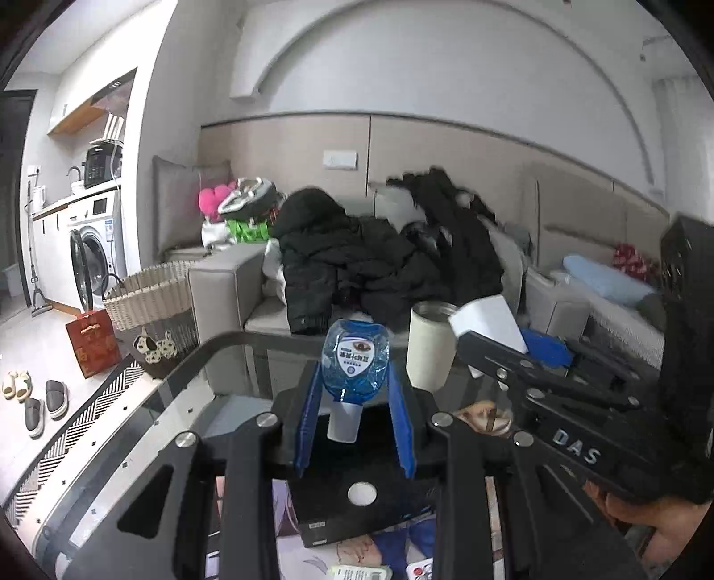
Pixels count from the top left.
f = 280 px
[request] I'd like the distance from the camera to the surface at (246, 105). Use millimeters. A rough figure will do. Spell it out.
[reply] One thousand two hundred thirty-two millimetres
[request] What depth does the camera see the surface at (196, 420) at? Use millimeters. A rough figure will do. Spell it out.
[reply] Three hundred eighteen millimetres
[request] Can you tell if the surface at (474, 335) is more than 300 millimetres away from the camera? Write 1 for yes and 0 for no.
[reply] 0
[request] What depth would a depth sensor at the camera report for the surface at (320, 279)? Use millimeters. A rough figure will do. Spell it out.
[reply] Eight hundred seventy-seven millimetres
